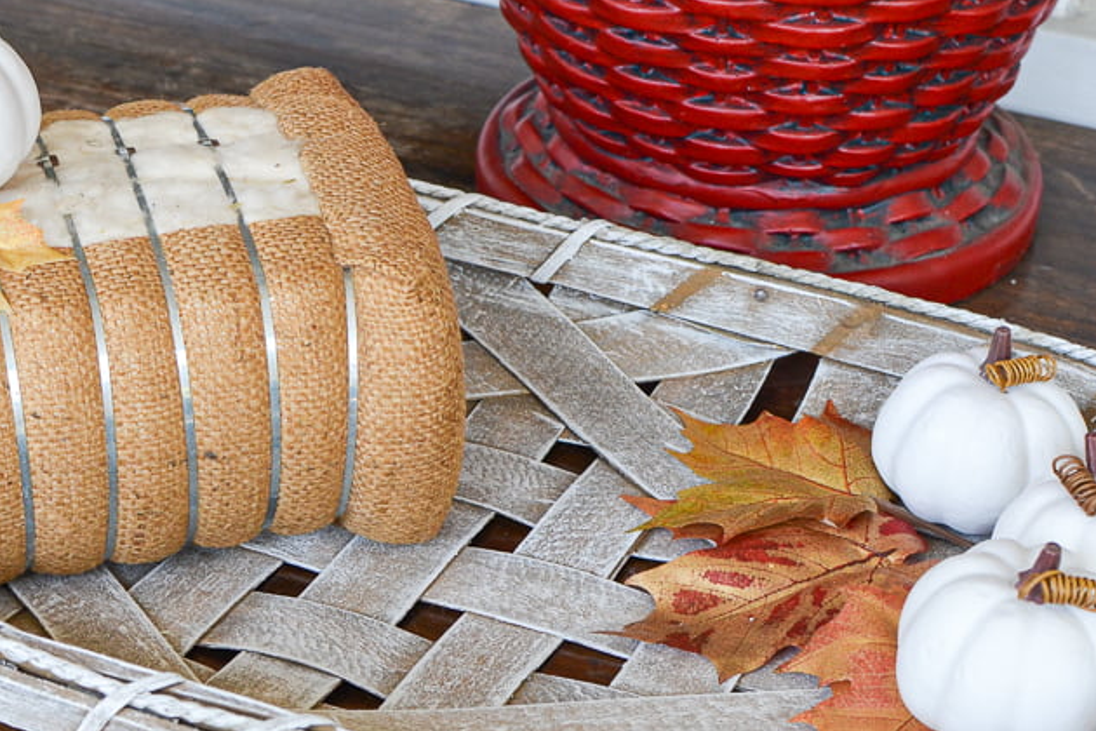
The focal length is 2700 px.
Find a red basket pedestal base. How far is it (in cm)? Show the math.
Position in the image: (801, 234)
Edges: (477, 166), (1030, 234)
Apparent size = √((1030 - 477)² + (234 - 166)²) = 557 px
Actual size ≈ 22.4 cm
Depth = focal length · actual size / apparent size = 2700 · 22.4 / 557 = 108.6 cm
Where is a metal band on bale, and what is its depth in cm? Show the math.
Position in the image: (171, 321)
Edges: (108, 115), (192, 540)
Apparent size = √((192 - 108)² + (540 - 115)²) = 433 px
Actual size ≈ 14.2 cm
Depth = focal length · actual size / apparent size = 2700 · 14.2 / 433 = 88.5 cm
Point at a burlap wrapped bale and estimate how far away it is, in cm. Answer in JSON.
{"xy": [140, 368], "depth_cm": 88.6}
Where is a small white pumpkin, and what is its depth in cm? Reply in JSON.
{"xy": [1015, 660], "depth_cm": 80.7}
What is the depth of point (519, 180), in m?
1.144
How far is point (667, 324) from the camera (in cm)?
105.2
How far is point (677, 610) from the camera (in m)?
0.913
